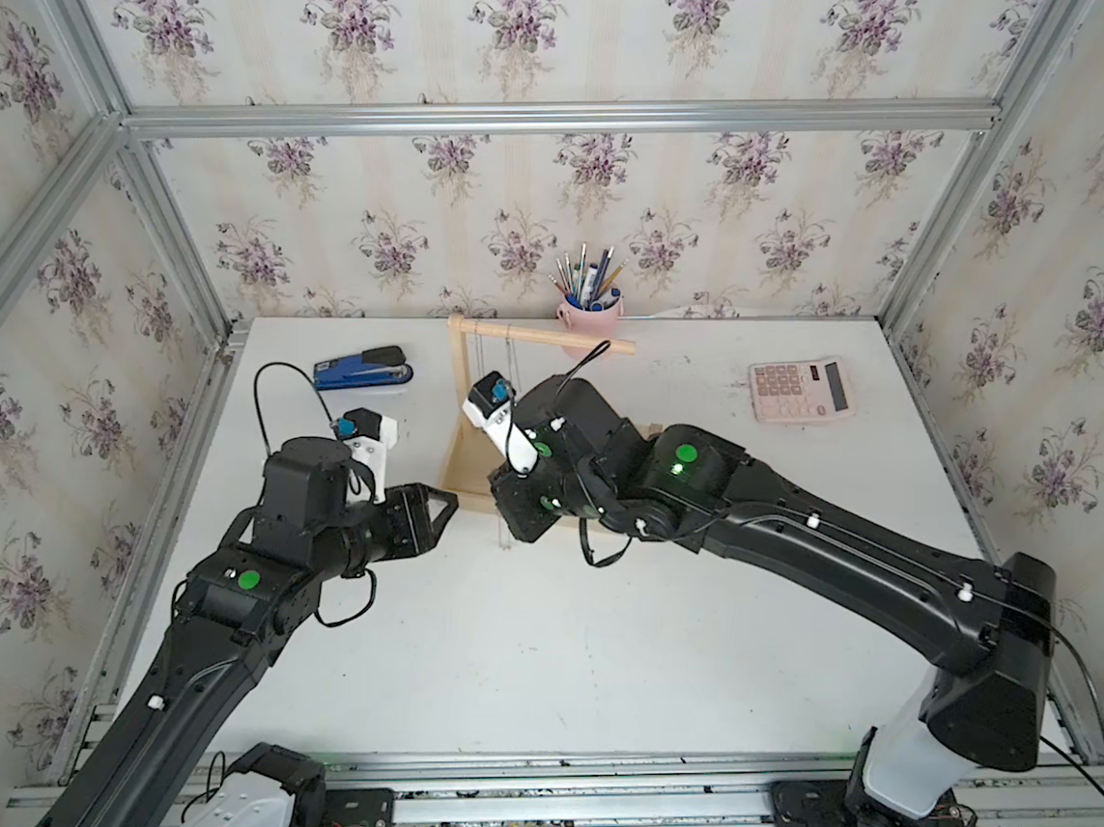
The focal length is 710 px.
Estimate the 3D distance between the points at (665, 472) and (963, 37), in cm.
81.1
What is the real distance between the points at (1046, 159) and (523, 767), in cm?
101.1
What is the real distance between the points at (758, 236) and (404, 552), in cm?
80.9
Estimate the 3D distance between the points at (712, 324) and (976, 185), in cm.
44.2
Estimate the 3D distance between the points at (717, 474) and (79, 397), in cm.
82.1
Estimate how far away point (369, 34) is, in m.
0.905
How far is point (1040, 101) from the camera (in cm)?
92.9
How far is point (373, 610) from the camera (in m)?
0.658
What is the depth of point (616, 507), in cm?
51.9
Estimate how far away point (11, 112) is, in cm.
78.3
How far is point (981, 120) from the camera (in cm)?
97.0
